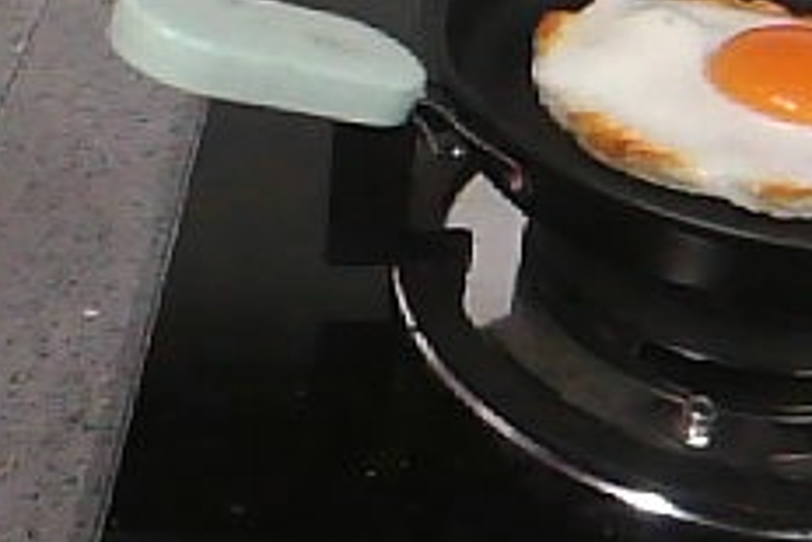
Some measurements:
What's the biggest dimension of the pale green pan handle located at <225, 47>?
2.5 inches
Based on this photo, what's the distance between the pale green pan handle located at <225, 47> and the fried egg located at <754, 103>?
5.5 inches
The pale green pan handle located at <225, 47> is how far from the camera?
12.4 inches
